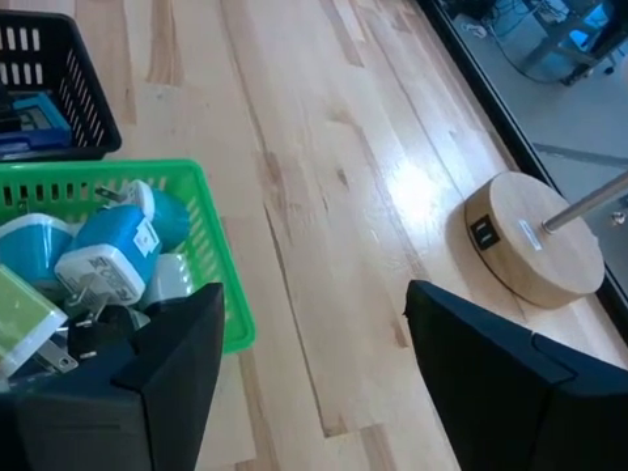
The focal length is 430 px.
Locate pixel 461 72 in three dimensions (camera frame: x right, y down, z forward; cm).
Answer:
(20.6, -23.0, 61.3)

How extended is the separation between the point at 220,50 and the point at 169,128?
0.123 m

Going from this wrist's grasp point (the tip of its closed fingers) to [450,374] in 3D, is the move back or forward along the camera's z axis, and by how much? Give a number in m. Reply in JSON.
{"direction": "back", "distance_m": 0.023}

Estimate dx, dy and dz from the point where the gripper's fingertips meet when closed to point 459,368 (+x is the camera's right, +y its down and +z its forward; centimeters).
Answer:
(2.5, 0.8, -2.6)

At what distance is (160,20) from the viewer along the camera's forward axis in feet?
1.248

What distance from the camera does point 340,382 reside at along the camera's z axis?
27.7 centimetres

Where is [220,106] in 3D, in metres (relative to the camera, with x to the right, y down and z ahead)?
(-0.080, -0.110, 0.357)

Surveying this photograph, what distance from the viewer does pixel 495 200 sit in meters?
0.412

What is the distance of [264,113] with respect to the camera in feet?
1.245

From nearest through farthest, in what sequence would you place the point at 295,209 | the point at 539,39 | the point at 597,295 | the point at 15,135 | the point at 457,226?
the point at 15,135
the point at 295,209
the point at 457,226
the point at 597,295
the point at 539,39

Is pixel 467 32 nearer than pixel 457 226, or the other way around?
pixel 457 226

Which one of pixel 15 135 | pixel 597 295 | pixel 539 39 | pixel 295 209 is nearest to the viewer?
pixel 15 135

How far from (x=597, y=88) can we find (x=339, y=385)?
4373mm

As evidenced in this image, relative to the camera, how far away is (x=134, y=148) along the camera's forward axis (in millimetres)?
296

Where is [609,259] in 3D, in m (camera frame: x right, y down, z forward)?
(1.593, 0.131, 2.408)

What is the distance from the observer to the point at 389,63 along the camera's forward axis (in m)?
0.532

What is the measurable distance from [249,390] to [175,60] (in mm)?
281

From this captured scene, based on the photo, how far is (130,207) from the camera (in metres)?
0.203

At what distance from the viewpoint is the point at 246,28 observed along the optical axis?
435mm

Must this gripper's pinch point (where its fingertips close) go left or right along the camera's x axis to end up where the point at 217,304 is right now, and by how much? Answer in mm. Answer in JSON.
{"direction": "left", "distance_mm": 24}

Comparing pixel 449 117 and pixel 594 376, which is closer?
pixel 594 376

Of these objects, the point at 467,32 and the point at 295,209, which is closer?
the point at 295,209

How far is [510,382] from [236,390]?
20.1cm

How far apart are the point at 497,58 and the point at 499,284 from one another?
3.251 meters

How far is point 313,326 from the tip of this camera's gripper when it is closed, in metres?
0.185

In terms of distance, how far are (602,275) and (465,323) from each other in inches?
16.60

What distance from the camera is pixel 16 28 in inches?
9.64
